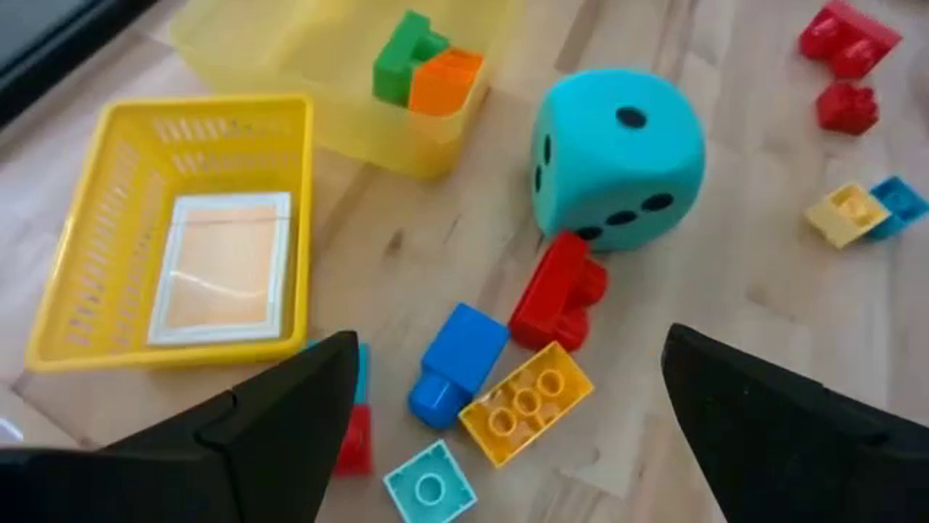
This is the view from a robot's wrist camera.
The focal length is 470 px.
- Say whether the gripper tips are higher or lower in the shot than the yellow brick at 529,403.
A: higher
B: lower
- A
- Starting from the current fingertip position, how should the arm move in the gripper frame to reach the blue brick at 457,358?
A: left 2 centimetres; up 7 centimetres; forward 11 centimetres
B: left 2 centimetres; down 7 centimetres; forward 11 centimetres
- B
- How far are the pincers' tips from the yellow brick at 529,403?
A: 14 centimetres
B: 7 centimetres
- A
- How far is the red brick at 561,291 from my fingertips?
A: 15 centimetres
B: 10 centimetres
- A
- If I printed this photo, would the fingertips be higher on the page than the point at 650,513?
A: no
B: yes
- B
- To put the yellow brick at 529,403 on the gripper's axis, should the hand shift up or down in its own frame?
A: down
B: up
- A
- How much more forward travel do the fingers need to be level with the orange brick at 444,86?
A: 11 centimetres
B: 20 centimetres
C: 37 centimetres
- B
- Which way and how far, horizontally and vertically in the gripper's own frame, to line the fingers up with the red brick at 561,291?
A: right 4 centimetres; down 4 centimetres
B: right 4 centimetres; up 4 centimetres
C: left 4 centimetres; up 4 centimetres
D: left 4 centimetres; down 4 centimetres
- A
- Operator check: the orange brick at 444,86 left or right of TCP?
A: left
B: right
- A
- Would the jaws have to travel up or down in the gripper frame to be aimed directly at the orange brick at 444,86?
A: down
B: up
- B
